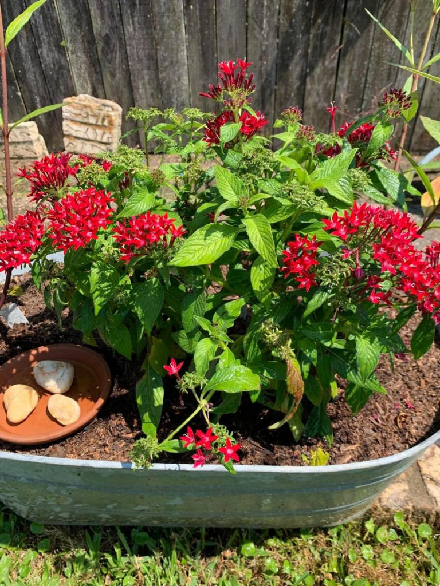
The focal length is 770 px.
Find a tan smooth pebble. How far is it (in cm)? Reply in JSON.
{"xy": [54, 375], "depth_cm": 117.4}
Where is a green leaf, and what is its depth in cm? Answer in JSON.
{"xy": [149, 400], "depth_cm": 108.1}
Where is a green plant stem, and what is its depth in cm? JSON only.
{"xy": [188, 418], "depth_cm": 95.9}
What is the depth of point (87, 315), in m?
1.068
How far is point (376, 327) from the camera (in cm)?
100.0
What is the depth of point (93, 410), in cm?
115.0
